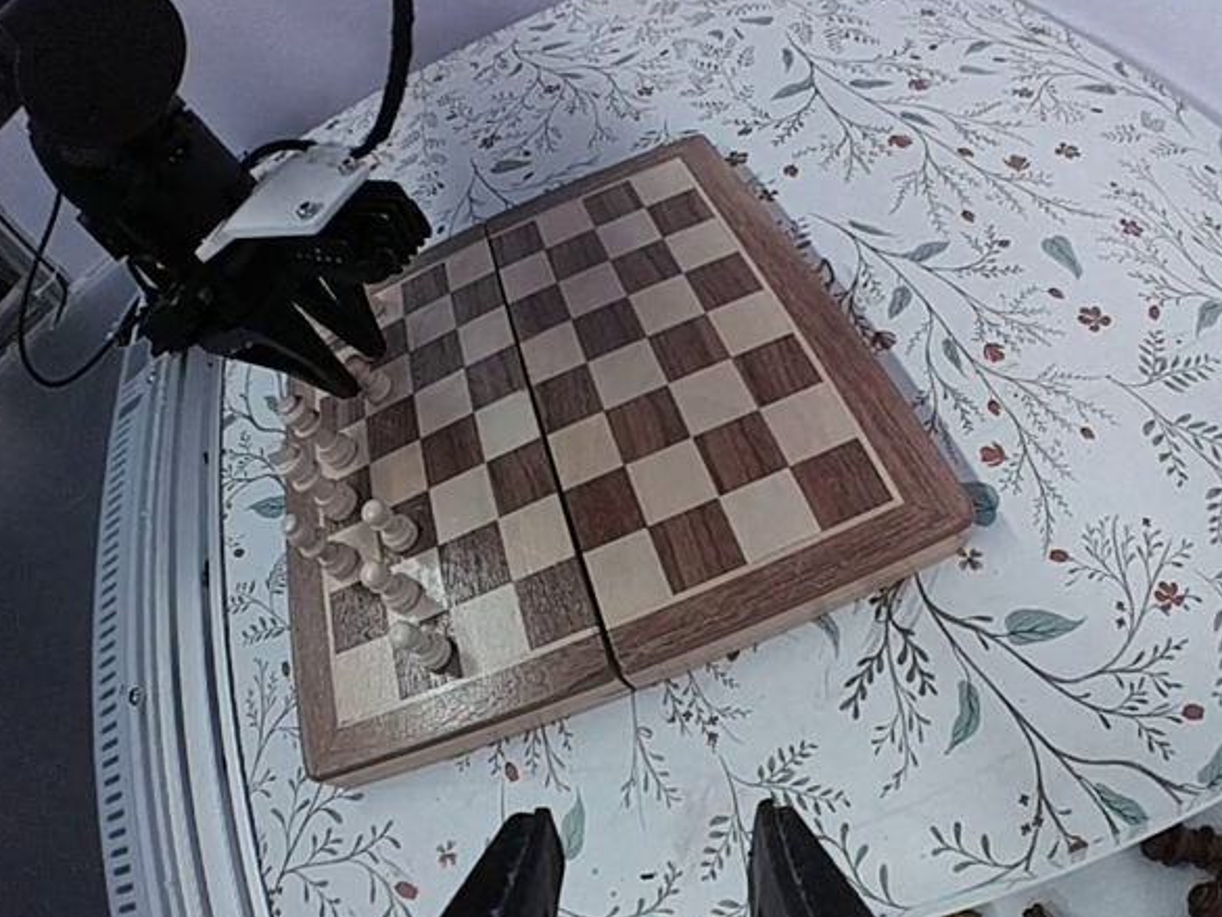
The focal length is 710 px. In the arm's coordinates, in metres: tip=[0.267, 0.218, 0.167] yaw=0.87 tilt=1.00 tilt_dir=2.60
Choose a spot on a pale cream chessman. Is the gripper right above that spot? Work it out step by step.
Pale cream chessman: pixel (397, 531)
Spot straight below the gripper: (758, 847)
Offset right in the picture ≈ -0.140 m
Offset up in the picture ≈ 0.129 m
Picture right, in the arm's axes = (cos(yaw), sin(yaw)) = (cos(0.87), sin(0.87)) = (0.645, 0.764)
Picture up, in the arm's axes = (-sin(yaw), cos(yaw)) = (-0.764, 0.645)
Move = offset right × picture right + offset up × picture up = -0.140 × (0.645, 0.764) + 0.129 × (-0.764, 0.645) = (-0.189, -0.024) m
New position = tip + move = (0.267, 0.218) + (-0.189, -0.024) = (0.078, 0.194) m
Length of the move = √((-0.189)² + (-0.024)²) = 0.191 m
Lined up (within 0.02 m)? 0.191 ≥ 0.02, so no
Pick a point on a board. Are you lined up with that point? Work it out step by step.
Board: pixel (644, 443)
Spot straight below the gripper: (758, 847)
Offset right in the picture ≈ -0.033 m
Offset up in the picture ≈ 0.160 m
Picture right, in the arm's axes = (cos(yaw), sin(yaw)) = (cos(0.87), sin(0.87)) = (0.645, 0.764)
Picture up, in the arm's axes = (-sin(yaw), cos(yaw)) = (-0.764, 0.645)
Move = offset right × picture right + offset up × picture up = -0.033 × (0.645, 0.764) + 0.160 × (-0.764, 0.645) = (-0.144, 0.078) m
New position = tip + move = (0.267, 0.218) + (-0.144, 0.078) = (0.123, 0.296) m
Length of the move = √((-0.144)² + 0.078²) = 0.164 m
Lined up (within 0.02 m)? 0.164 ≥ 0.02, so no
